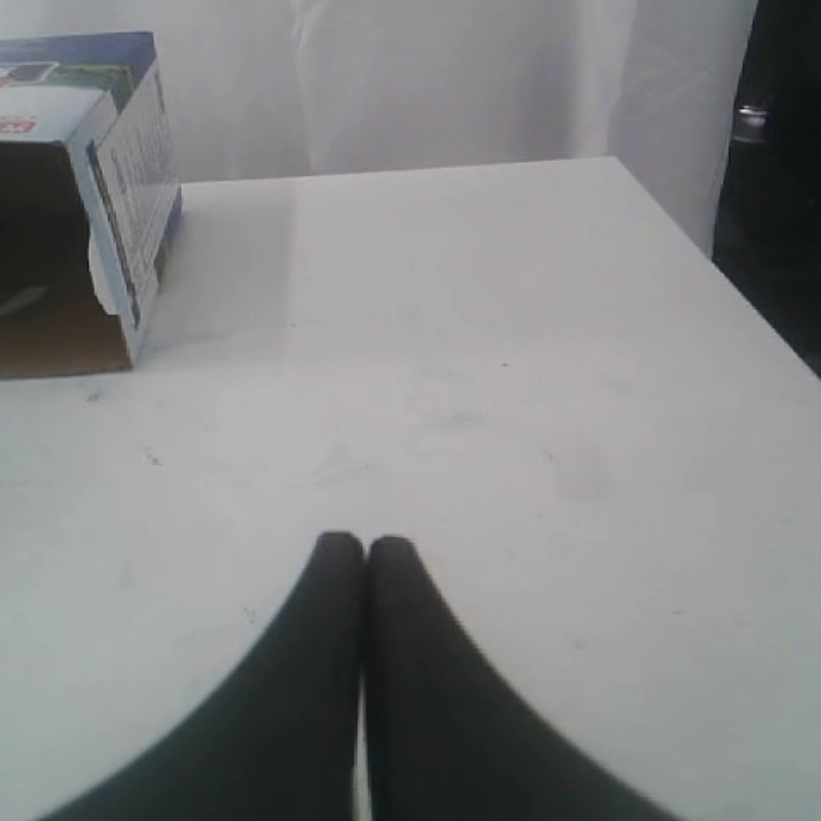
- the box at pixel (120, 163) lateral position vs fingertips: left: 13 centimeters
- the box at pixel (120, 163) depth value: 47 centimeters
